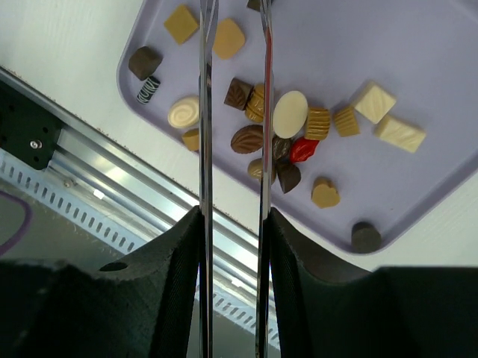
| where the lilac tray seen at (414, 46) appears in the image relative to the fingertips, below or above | Above |
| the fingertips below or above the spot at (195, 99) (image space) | Below |
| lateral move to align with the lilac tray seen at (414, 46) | Right by 0.137 m |
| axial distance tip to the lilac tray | 0.140 m |
